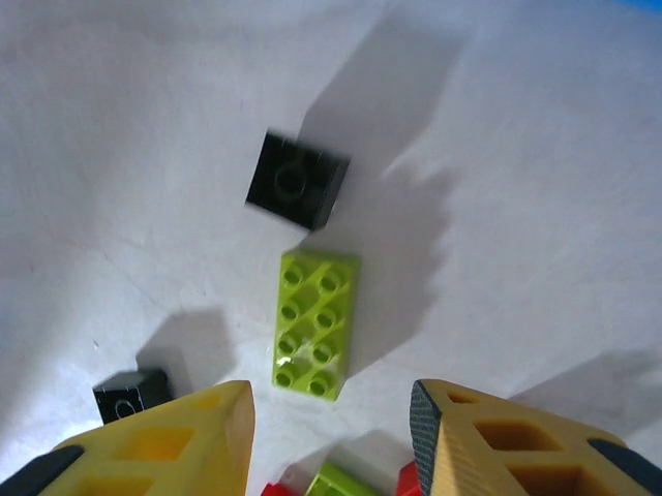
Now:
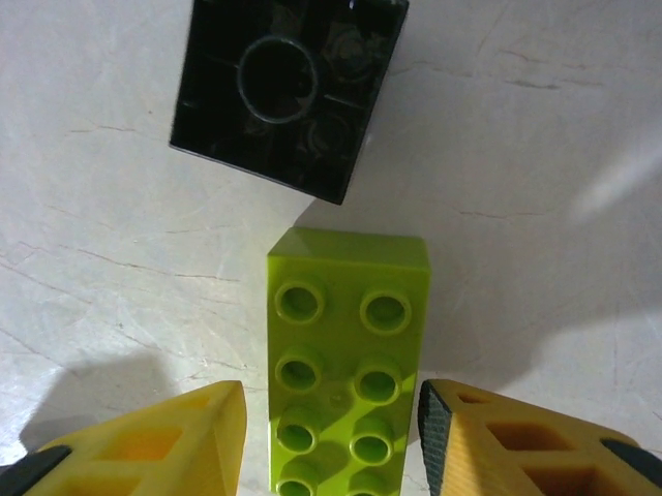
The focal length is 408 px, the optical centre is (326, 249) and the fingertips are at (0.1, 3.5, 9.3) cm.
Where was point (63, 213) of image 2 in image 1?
[185, 230]
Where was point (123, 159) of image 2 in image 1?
[220, 207]
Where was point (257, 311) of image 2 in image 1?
[275, 288]
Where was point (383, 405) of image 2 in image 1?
[327, 334]
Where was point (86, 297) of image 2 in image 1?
[189, 275]
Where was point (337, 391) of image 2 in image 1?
[306, 325]
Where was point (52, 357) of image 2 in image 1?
[164, 308]
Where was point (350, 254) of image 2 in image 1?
[317, 257]
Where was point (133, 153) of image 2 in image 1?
[225, 205]
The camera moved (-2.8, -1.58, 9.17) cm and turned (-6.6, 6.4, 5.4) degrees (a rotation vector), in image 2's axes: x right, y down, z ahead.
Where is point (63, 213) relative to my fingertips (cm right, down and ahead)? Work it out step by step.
In image 1: (185, 230)
Lens distortion: small
With the camera's turn undone = (185, 230) rotated by (6.6, -6.4, -5.4) degrees = (126, 197)
Disparity in x = 126 - 63 = 63 px
Pixels from centre = 126 - 326 = -200 px
Depth = (focal length * move right - pixels from centre * move ahead) / disparity = (408 * (-2.8) - (-200) * 9.17) / 63 = (-1142.4 - (-1834)) / 63 = 691.6 / 63 = 11.0 cm
Right of the camera = (x - centre x) * depth / focal length = (63 - 326) * 11.0 / 408 = -7.1 cm
Down from the camera = (y - centre y) * depth / focal length = (213 - 249) * 11.0 / 408 = -1.0 cm
Offset = (right, down, depth) - fingertips = (-7.1, -1.0, 11.0) - (0.1, 3.5, 9.3) = (-7.2, -4.5, 1.7) cm
Between the fingers? no
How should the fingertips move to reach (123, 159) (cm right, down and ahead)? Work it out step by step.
In image 1: (220, 207)
Lens distortion: small
With the camera's turn undone = (220, 207) rotated by (6.6, -6.4, -5.4) degrees = (161, 169)
Disparity in x = 161 - 123 = 38 px
Pixels from centre = 161 - 326 = -165 px
Depth = (focal length * move right - pixels from centre * move ahead) / disparity = (408 * (-2.8) - (-165) * 9.17) / 38 = (-1142.4 - (-1513.05)) / 38 = 370.65 / 38 = 9.8 cm
Right of the camera = (x - centre x) * depth / focal length = (123 - 326) * 9.8 / 408 = -4.9 cm
Down from the camera = (y - centre y) * depth / focal length = (159 - 249) * 9.8 / 408 = -2.2 cm
Offset = (right, down, depth) - fingertips = (-4.9, -2.2, 9.8) - (0.1, 3.5, 9.3) = (-5.0, -5.7, 0.5) cm
Between the fingers? no
